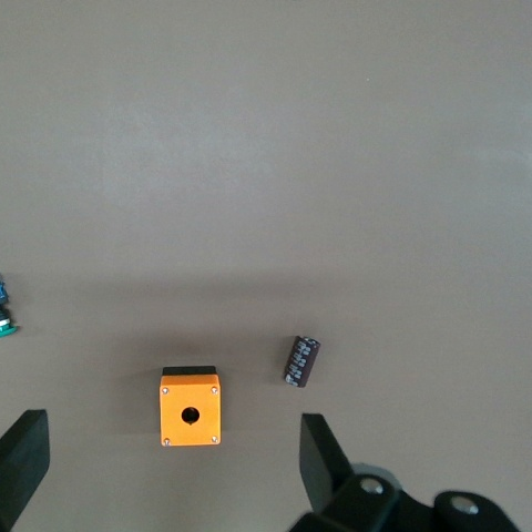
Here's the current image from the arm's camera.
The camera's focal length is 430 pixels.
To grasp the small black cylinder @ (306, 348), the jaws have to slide right.
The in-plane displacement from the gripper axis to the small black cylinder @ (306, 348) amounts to 142 millimeters to the right and 88 millimeters down.
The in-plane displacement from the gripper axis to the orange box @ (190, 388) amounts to 6 millimeters to the left and 124 millimeters down.
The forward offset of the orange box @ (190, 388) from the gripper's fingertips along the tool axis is 337 millimeters.
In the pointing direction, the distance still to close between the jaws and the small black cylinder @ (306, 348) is 376 millimeters.
